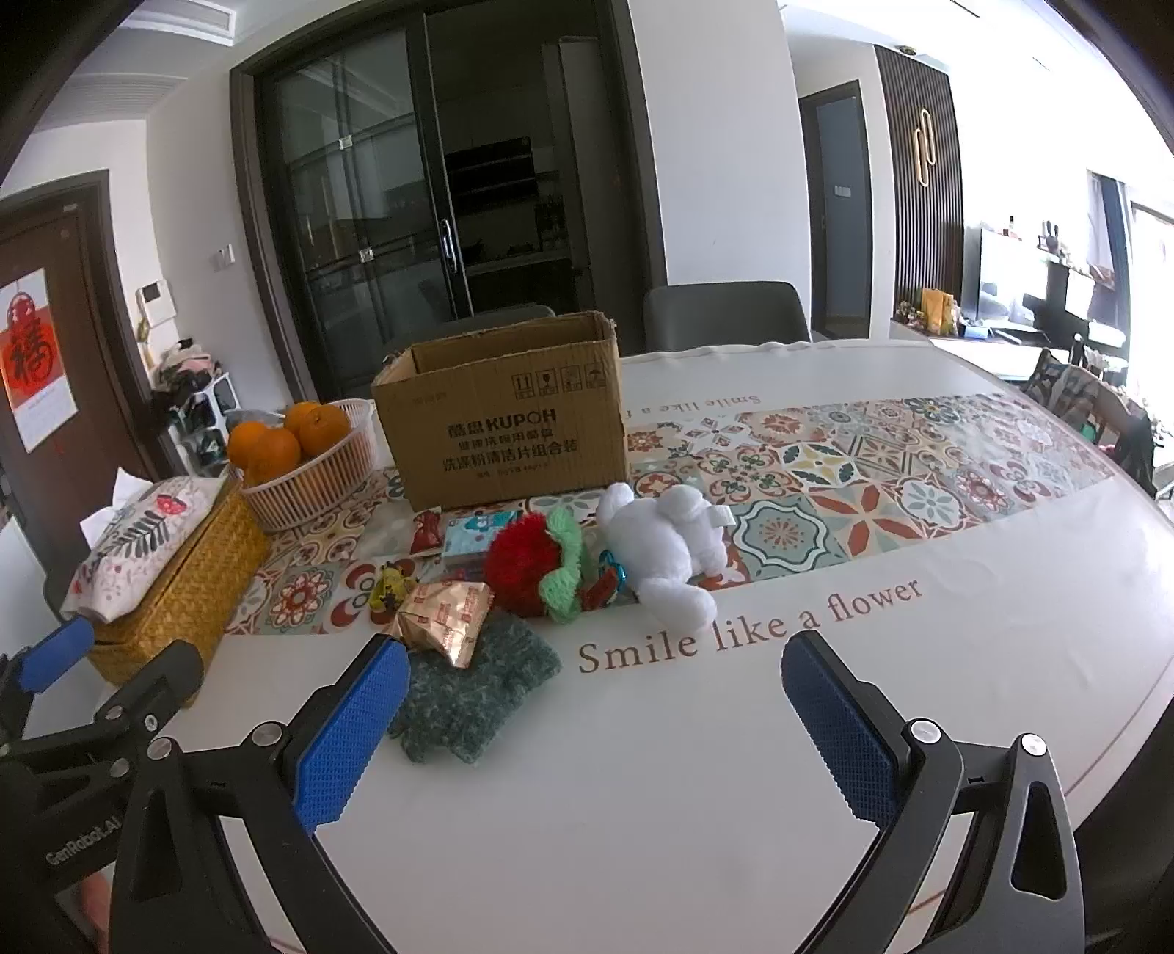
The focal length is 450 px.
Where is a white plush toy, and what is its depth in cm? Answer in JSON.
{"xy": [670, 538], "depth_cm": 31.0}
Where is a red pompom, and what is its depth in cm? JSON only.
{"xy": [523, 551], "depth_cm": 30.5}
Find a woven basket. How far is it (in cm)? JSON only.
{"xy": [221, 581], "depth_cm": 34.7}
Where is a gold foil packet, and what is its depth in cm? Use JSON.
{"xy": [442, 617], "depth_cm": 27.7}
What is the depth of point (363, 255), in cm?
137.5
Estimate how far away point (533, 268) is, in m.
2.558
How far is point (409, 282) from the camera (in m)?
1.467
